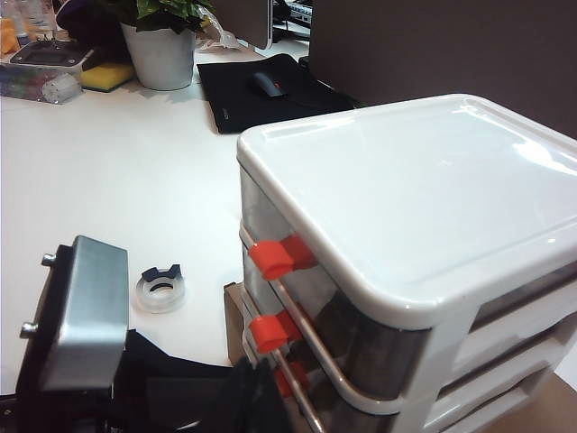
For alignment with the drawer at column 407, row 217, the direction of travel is right.
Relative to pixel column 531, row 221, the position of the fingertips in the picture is lower.
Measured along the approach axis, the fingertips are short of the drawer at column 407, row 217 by 0.068 metres.
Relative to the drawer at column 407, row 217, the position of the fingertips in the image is lower.
